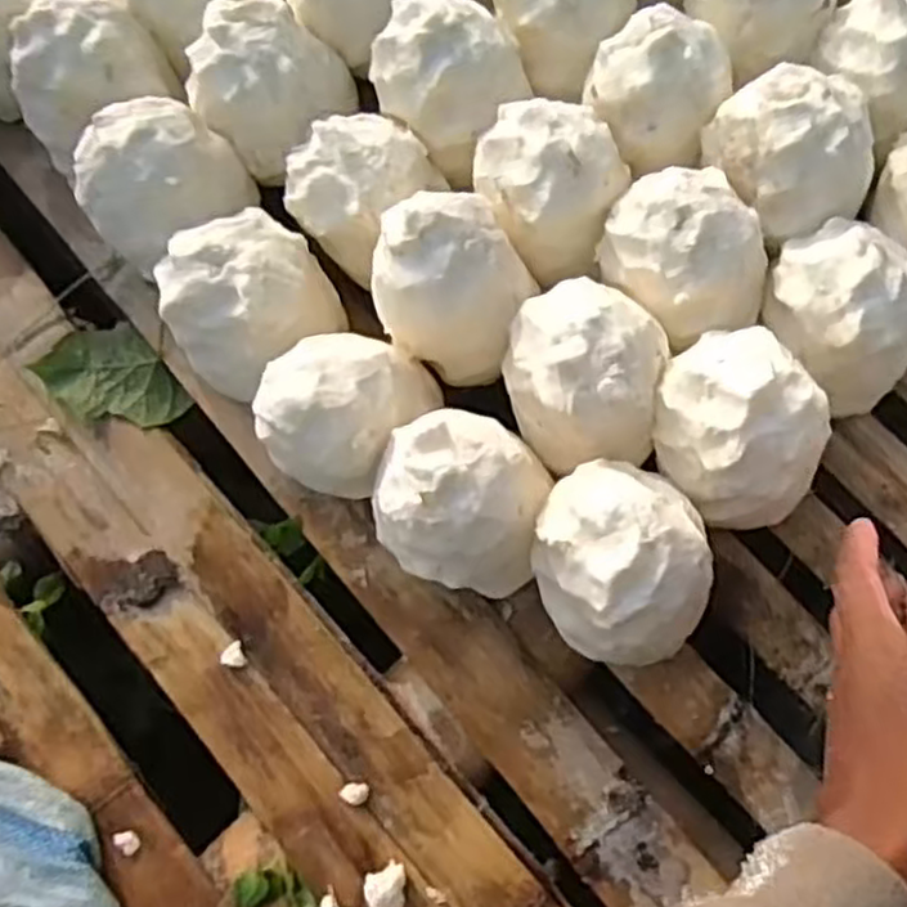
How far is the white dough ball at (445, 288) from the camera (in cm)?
48.9
